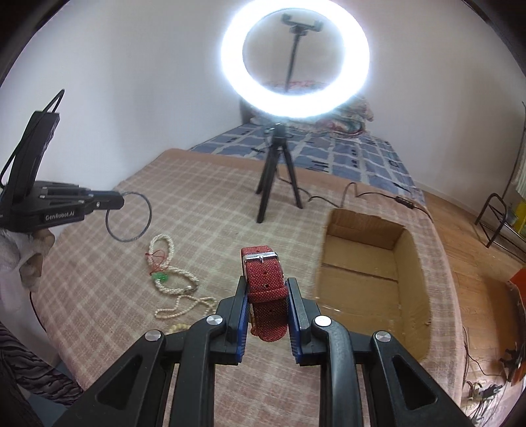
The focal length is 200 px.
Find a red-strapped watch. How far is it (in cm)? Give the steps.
Position in the image: (262, 267)
Endpoints: (247, 296), (287, 290)
Apparent size = sqrt((287 - 247)**2 + (296 - 290)**2) = 40 px
Real size ~ 2.0 cm
Distance = focal length * real size / apparent size = 200 * 2.0 / 40 = 10.0 cm
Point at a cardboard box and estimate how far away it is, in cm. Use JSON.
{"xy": [370, 278], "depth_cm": 30.8}
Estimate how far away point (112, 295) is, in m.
0.261
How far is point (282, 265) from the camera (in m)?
0.334
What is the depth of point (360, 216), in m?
0.347
